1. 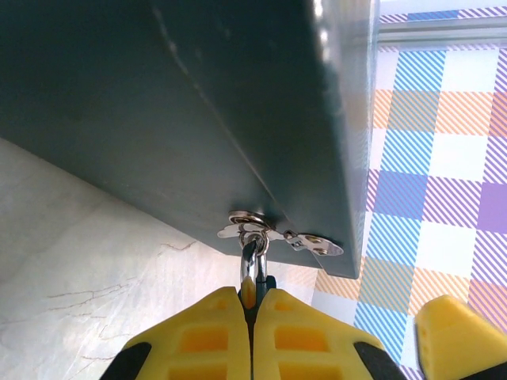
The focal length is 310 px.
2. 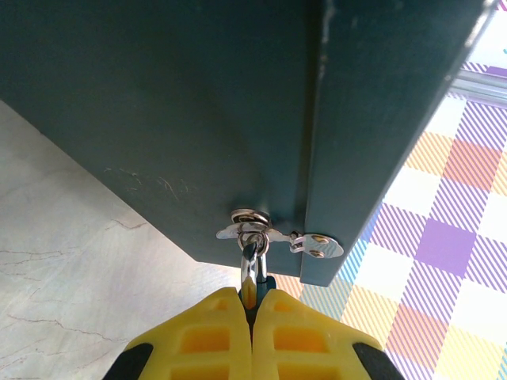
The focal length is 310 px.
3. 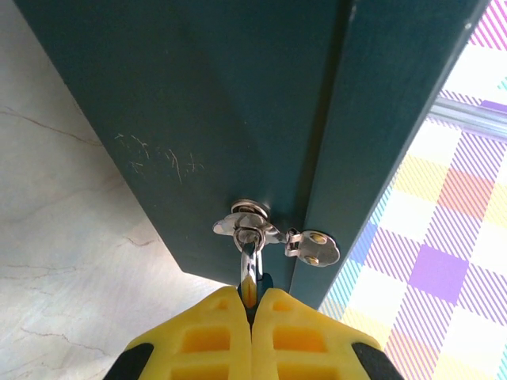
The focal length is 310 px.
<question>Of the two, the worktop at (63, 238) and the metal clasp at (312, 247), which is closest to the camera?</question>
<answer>The metal clasp</answer>
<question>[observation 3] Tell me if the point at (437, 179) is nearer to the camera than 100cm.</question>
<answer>Yes</answer>
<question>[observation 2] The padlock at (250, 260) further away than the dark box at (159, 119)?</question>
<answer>Yes</answer>
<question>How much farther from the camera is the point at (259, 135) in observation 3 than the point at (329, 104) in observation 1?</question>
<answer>2.7cm</answer>
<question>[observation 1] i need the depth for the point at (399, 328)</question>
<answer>56.4cm</answer>
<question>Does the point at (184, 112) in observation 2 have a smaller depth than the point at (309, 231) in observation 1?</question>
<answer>Yes</answer>
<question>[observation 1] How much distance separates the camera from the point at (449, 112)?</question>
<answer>60.3cm</answer>
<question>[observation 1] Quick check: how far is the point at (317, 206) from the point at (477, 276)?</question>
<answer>61.6cm</answer>
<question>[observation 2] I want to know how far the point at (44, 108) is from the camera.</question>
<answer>6.9cm</answer>
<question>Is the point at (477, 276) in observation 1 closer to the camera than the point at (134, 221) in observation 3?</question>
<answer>No</answer>
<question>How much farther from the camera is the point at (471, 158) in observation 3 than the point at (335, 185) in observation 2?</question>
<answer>57.4cm</answer>
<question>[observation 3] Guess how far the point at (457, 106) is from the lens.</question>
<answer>65.1cm</answer>
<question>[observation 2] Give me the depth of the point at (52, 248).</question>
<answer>12.2cm</answer>
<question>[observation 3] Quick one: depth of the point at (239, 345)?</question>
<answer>6.2cm</answer>
